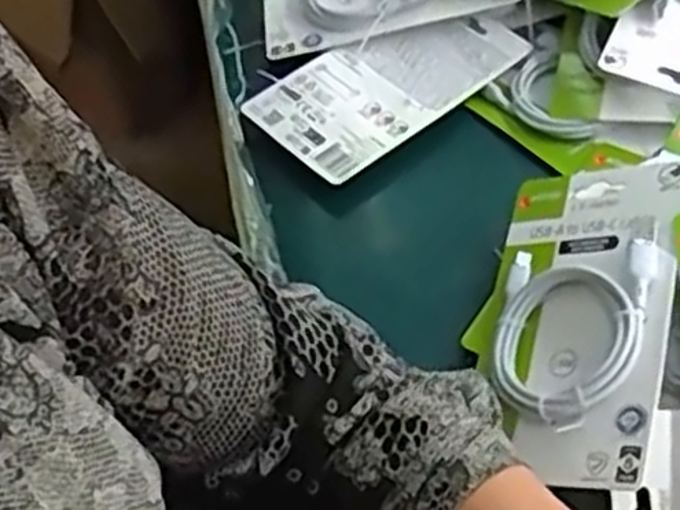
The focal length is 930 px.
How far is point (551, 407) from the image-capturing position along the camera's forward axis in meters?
0.43

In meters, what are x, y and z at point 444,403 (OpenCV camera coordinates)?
(0.041, 0.058, 0.361)

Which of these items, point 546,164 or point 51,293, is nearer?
point 51,293

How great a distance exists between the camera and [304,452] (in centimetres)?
36.2

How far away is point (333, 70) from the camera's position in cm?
63.8

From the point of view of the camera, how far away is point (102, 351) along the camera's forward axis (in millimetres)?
302

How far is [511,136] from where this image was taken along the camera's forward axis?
60.5cm

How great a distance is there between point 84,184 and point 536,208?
0.31 m

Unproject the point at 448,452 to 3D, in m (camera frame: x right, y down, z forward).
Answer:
(0.041, 0.074, 0.348)

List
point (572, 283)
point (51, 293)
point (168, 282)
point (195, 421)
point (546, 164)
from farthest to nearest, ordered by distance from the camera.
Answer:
point (546, 164) → point (572, 283) → point (195, 421) → point (168, 282) → point (51, 293)

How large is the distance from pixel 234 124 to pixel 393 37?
5.00 inches

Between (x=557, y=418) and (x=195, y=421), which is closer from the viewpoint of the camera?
(x=195, y=421)

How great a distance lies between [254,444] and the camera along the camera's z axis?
0.36 m

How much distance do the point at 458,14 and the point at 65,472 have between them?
48.4 cm

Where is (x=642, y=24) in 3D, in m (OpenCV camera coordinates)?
(0.190, -0.145, 0.577)

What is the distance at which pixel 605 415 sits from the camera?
1.380 ft

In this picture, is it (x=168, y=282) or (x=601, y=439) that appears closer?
(x=168, y=282)

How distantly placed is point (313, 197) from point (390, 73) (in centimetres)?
11.0

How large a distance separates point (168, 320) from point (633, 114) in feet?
1.22

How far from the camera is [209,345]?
33.7 centimetres

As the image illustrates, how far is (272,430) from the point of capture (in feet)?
1.17

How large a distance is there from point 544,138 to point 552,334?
0.553 ft

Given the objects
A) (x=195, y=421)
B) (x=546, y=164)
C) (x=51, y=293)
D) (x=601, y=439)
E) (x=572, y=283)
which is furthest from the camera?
(x=546, y=164)
